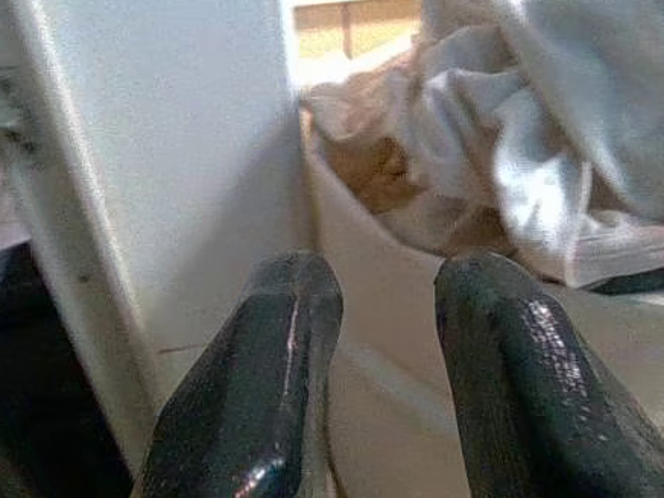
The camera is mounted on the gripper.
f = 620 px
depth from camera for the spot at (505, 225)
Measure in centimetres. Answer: It's about 26.5 cm away.
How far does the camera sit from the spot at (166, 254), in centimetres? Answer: The spot at (166, 254) sits about 45.3 cm away.
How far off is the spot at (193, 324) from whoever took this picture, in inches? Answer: About 19.9 in from the camera.
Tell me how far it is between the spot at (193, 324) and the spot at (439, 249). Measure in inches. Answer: They're about 10.5 in apart.
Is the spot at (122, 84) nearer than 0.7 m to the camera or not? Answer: yes
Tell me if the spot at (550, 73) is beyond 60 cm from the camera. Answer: no
